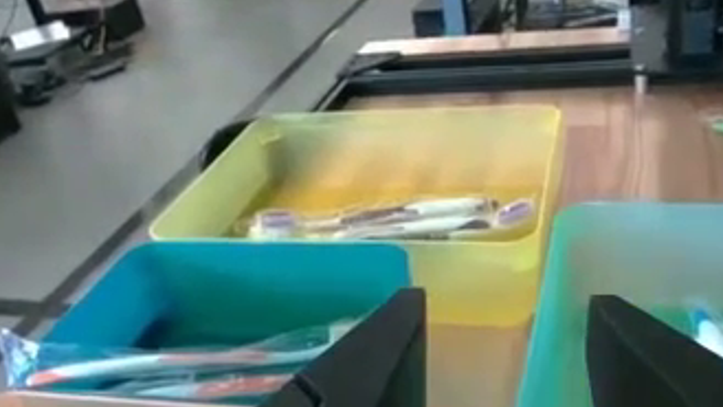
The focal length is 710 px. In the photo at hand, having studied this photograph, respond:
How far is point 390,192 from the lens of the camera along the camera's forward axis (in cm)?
60.7

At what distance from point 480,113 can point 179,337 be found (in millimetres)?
290

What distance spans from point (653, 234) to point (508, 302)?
0.094 metres

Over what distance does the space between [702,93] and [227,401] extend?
0.519 m

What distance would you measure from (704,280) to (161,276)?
1.115ft

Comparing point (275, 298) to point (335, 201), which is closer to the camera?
point (275, 298)

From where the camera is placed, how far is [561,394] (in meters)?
0.371

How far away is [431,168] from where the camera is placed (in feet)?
2.009

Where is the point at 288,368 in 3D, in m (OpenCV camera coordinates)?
(-0.040, 0.094, 0.411)

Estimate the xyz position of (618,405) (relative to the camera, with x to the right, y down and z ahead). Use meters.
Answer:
(0.032, 0.026, 0.086)

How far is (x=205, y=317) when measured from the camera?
484 mm

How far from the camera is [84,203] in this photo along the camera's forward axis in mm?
2829

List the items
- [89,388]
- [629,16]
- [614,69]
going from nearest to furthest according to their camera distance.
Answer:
[89,388], [614,69], [629,16]

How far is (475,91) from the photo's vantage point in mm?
756

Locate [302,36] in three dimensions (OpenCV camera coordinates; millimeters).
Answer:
(-326, -951, 4130)

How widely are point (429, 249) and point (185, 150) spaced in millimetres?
2792

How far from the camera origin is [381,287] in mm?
421

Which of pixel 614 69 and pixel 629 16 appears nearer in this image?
pixel 614 69

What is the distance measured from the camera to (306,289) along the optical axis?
0.443 meters

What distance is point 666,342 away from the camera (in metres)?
0.082

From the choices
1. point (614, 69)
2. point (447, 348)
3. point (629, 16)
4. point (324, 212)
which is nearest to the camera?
point (447, 348)

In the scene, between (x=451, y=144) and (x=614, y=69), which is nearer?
(x=451, y=144)

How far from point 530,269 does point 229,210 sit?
25.8 cm
